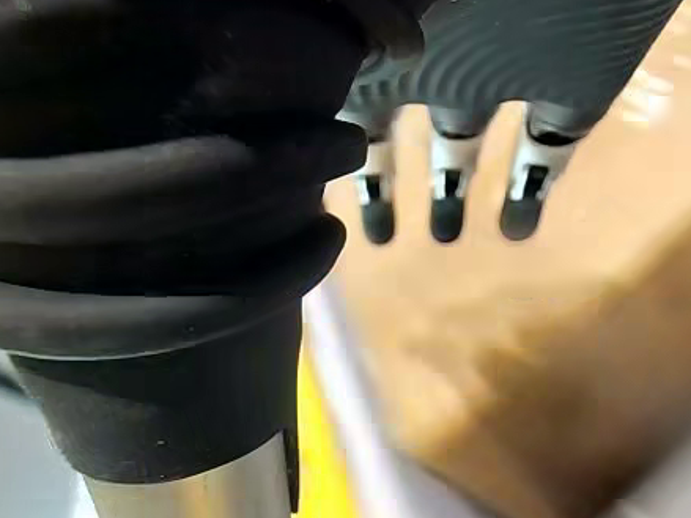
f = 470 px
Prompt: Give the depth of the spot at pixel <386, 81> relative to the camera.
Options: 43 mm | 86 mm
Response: 86 mm

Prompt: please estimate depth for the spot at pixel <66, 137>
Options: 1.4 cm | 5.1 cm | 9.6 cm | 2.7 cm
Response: 5.1 cm

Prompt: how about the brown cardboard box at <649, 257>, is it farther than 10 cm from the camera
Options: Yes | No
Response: Yes

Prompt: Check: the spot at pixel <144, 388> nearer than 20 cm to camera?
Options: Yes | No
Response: Yes

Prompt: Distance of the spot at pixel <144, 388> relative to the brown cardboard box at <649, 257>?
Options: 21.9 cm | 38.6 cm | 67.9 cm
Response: 21.9 cm

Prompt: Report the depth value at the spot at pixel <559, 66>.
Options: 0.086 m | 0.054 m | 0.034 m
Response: 0.086 m

